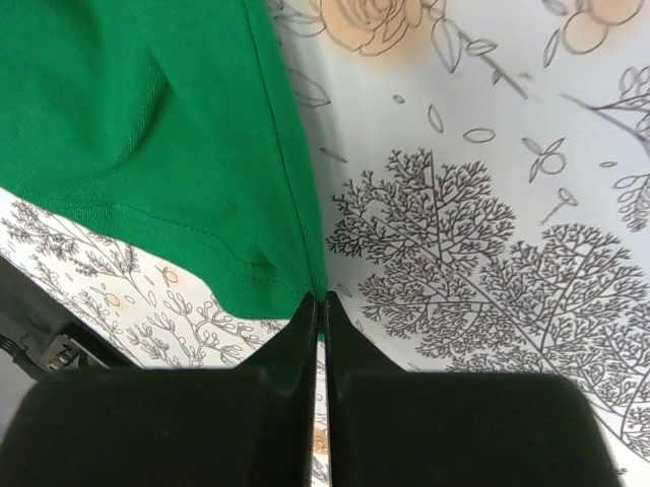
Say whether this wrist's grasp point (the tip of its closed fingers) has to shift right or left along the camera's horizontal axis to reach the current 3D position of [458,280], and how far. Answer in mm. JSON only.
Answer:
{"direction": "right", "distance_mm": 46}

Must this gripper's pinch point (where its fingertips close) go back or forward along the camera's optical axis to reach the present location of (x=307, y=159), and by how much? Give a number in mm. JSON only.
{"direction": "back", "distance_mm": 27}

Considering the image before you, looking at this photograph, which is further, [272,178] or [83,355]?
[83,355]

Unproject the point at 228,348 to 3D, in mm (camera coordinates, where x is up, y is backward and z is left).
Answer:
(-52, -205, 50)

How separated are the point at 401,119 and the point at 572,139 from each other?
4.3cm

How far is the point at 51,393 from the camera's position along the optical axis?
33 mm

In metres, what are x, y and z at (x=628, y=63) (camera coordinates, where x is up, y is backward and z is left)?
(0.040, -0.086, -0.066)

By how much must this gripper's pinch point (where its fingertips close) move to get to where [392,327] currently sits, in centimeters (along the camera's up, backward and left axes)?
(-1.2, -0.7, -2.8)

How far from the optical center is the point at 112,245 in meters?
0.187

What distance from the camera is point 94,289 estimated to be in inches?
8.49

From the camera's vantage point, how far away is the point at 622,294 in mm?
117

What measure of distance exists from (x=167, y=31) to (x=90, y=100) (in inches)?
1.88

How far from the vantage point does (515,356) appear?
0.473 ft

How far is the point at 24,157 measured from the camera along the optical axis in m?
0.156

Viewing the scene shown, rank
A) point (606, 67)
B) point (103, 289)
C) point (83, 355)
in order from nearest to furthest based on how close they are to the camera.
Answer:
point (606, 67)
point (103, 289)
point (83, 355)

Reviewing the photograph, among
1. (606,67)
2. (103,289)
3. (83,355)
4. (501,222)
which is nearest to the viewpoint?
(606,67)

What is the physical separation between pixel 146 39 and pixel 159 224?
0.073m

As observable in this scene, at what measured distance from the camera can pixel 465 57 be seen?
0.096m

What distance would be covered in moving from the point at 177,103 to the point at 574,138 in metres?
0.115

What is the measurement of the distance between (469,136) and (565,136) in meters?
0.023

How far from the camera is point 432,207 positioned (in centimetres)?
12.2

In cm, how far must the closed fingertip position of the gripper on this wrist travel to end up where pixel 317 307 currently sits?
2.1

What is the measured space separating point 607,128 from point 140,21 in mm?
127

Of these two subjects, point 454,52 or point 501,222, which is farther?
point 501,222

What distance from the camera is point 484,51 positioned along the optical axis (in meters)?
0.094

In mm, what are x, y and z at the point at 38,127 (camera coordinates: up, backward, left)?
(45, -148, 108)

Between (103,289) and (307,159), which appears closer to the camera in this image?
(307,159)
